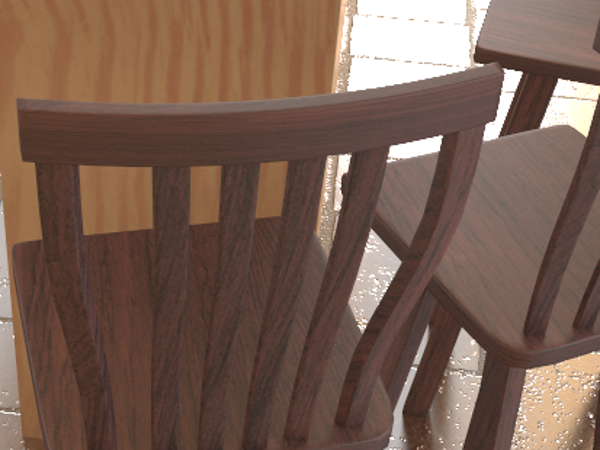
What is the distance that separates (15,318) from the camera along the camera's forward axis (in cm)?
233

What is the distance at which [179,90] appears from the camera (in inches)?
80.1

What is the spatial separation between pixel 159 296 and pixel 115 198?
1.04 metres

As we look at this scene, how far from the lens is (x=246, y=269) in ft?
3.73

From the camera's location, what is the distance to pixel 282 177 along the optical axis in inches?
83.1

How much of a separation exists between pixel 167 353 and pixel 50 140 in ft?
0.94

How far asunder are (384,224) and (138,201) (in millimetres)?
587

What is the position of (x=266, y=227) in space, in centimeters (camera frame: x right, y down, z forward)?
(-4, 0, 169)

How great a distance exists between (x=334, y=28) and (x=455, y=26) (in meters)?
2.21

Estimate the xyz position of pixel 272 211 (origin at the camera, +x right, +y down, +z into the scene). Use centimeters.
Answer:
(-5, -2, 215)

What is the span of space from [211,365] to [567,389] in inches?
65.6

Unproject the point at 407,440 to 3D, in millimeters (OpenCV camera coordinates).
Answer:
(217, 436, 2592)

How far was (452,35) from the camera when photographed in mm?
4045

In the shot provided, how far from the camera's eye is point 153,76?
2021 millimetres

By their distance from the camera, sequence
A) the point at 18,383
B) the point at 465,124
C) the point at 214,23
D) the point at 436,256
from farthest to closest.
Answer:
1. the point at 18,383
2. the point at 214,23
3. the point at 436,256
4. the point at 465,124

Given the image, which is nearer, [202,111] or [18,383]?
[202,111]

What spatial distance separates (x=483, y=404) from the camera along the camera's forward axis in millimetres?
1734

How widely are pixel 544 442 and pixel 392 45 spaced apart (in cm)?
168

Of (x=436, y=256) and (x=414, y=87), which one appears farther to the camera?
(x=436, y=256)

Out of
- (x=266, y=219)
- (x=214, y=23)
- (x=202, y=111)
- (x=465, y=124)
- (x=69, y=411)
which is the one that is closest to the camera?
(x=202, y=111)

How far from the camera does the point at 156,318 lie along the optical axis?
117 centimetres

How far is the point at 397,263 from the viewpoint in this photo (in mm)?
3072

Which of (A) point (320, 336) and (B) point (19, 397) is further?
(B) point (19, 397)
